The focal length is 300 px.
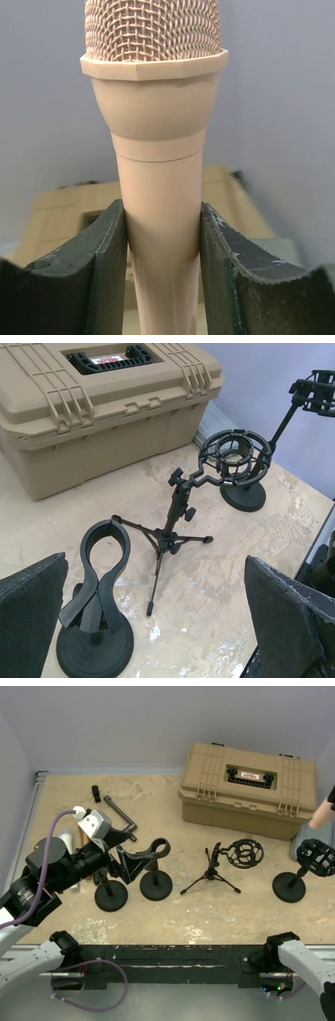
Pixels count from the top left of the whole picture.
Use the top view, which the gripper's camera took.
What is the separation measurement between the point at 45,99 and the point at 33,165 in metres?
0.18

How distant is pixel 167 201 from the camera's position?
0.11m

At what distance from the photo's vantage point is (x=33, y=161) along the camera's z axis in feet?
2.36

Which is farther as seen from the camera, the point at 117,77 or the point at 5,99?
the point at 5,99

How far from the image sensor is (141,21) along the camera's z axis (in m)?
0.08

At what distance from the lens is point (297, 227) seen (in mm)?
667

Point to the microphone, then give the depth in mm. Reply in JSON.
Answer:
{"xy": [159, 139], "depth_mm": 95}

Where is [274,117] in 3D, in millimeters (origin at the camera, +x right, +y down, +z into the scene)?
(219, -103, 623)

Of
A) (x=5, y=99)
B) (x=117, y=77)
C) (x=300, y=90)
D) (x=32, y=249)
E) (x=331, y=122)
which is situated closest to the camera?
(x=117, y=77)

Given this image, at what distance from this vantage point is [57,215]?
23.75 inches

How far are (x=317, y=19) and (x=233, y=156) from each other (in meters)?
0.47

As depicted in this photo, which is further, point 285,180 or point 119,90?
point 285,180

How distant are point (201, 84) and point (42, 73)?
60.3 cm

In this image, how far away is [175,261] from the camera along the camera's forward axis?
12.4 centimetres

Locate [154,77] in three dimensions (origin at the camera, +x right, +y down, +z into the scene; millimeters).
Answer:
(-3, -24, 80)

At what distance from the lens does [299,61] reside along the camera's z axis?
483 mm

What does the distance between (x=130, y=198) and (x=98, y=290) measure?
44 millimetres

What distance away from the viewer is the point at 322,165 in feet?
1.68
